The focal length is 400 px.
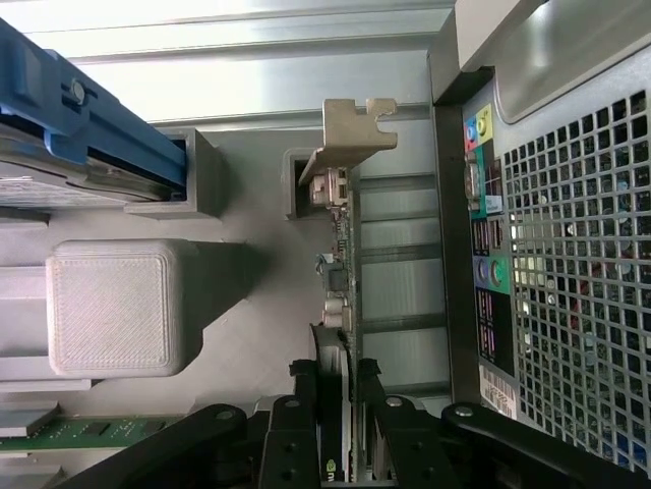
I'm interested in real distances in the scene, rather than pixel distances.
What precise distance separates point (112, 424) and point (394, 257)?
17.8 cm

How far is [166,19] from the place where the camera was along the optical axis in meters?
0.23

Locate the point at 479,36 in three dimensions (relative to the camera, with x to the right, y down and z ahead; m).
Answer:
(0.060, -0.082, 0.153)

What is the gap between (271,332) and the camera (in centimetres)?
22.3

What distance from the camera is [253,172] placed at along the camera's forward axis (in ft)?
0.73

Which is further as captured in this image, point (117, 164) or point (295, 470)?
point (117, 164)

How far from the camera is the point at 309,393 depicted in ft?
0.38

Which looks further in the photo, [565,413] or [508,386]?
[508,386]

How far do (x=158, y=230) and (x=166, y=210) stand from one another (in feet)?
0.14

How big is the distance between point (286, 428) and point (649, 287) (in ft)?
0.32

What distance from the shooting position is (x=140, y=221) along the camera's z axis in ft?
0.71

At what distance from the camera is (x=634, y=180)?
0.10 metres

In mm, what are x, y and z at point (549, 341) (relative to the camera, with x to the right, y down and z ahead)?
(83, 34, 146)

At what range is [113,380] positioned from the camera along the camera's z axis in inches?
8.62

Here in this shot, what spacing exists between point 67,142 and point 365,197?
0.16m

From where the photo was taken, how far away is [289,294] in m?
0.22

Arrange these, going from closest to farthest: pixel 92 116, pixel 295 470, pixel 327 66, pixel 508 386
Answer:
1. pixel 295 470
2. pixel 92 116
3. pixel 508 386
4. pixel 327 66
